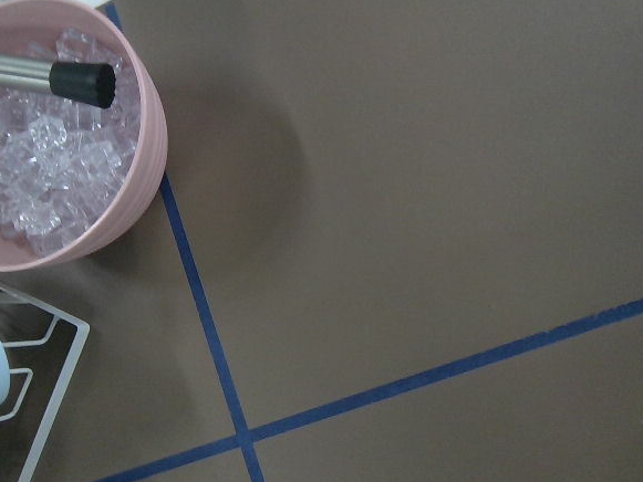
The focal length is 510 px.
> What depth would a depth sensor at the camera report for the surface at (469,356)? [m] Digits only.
0.364
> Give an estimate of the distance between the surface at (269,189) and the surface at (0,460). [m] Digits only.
0.318
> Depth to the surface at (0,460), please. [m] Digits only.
0.423
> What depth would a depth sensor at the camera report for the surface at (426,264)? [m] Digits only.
0.377
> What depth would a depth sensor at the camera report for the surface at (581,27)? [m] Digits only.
0.376
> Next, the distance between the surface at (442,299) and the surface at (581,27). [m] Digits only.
0.223
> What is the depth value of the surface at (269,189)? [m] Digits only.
0.408
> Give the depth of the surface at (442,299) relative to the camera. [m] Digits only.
0.373
